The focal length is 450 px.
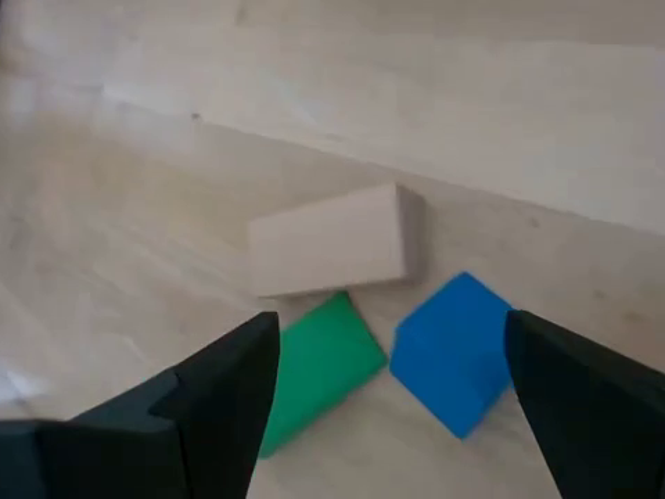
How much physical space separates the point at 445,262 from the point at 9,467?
4.64 inches

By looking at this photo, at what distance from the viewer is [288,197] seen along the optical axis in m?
0.175

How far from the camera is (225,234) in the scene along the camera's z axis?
193mm

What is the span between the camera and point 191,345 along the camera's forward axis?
0.197m

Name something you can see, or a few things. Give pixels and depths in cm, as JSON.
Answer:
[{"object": "blue block", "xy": [453, 351], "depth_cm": 11.6}, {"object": "tan block", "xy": [331, 239], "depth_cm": 14.6}, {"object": "green block", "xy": [317, 363], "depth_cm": 14.6}]

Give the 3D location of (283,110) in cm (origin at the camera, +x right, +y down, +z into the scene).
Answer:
(-2.0, -5.6, 18.3)

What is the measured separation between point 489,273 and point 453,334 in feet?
0.076

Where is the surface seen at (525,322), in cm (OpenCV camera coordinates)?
(4.2, 1.6, 9.5)

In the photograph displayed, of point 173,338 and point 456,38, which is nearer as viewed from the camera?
point 456,38

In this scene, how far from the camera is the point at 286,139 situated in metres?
0.180

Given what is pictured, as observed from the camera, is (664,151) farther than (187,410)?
Yes

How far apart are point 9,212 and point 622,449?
1.236 ft

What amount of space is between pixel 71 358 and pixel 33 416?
5.1 centimetres

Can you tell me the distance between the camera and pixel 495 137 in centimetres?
13.3

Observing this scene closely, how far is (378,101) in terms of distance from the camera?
157 millimetres

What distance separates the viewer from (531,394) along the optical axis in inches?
3.59

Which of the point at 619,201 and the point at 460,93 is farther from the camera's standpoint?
the point at 460,93

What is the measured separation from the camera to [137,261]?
0.226 metres
